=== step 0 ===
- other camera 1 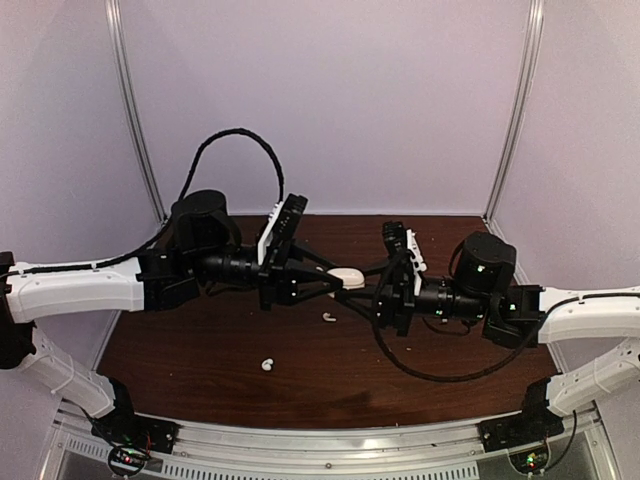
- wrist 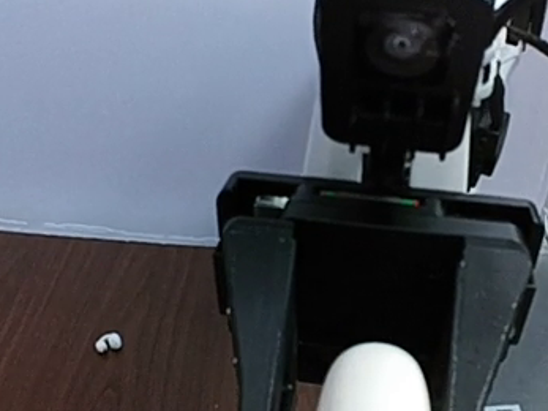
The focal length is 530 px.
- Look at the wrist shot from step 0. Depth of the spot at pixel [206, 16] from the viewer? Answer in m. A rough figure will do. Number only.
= 0.62
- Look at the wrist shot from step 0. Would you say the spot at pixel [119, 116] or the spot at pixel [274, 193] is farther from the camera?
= spot at pixel [119, 116]
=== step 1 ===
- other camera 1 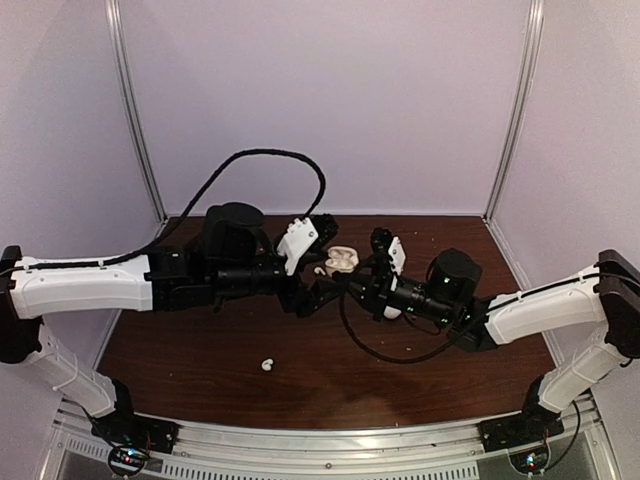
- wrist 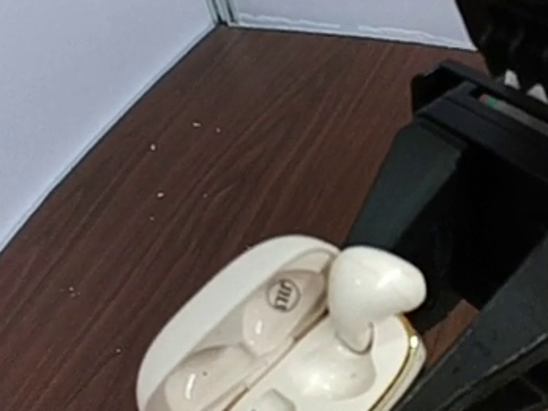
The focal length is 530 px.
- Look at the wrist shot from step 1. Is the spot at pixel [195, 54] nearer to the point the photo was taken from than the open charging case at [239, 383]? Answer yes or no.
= No
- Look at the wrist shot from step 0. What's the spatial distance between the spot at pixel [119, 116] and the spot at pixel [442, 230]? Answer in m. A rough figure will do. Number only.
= 0.62
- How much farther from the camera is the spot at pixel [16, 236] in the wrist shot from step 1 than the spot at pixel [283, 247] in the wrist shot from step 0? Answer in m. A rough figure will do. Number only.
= 0.44
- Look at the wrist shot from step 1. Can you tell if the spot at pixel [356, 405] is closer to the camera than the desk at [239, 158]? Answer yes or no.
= Yes
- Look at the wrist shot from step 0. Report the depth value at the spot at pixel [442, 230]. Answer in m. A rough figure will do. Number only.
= 0.14
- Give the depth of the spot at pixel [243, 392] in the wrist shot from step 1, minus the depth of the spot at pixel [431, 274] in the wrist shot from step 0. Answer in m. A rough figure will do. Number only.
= -0.03
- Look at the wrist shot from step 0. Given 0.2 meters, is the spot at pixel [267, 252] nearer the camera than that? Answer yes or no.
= Yes
